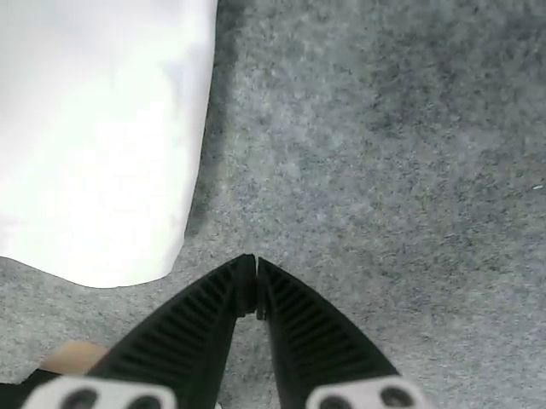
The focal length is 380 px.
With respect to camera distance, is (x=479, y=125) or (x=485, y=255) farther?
(x=485, y=255)

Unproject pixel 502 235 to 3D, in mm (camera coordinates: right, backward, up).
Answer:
(109, -190, -15)

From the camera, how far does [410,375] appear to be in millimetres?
249

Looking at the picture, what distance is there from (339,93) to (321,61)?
15 millimetres

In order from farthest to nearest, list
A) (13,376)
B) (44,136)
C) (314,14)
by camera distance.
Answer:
(13,376)
(44,136)
(314,14)

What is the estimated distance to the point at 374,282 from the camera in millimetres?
211

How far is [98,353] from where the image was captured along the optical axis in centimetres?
25.7

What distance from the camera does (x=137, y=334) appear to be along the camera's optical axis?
0.299 ft

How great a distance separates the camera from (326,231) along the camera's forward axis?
195 mm

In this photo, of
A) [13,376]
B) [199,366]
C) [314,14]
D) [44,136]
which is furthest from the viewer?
[13,376]

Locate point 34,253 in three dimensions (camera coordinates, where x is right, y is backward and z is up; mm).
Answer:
(-131, -206, -26)

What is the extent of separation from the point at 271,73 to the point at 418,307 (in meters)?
0.151

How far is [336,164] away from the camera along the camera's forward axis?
0.175m

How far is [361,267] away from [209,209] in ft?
0.281

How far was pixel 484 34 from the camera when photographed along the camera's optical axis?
14.4 cm

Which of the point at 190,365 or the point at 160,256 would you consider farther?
the point at 160,256

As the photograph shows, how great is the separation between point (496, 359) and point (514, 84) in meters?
0.170

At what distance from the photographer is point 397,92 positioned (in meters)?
0.157

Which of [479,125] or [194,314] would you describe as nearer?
[194,314]

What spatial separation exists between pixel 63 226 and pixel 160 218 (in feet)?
0.170

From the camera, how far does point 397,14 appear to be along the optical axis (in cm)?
14.2

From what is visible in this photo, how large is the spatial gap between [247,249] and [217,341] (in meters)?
0.108

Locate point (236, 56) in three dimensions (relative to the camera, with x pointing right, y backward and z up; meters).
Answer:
(-0.018, -0.153, 0.059)
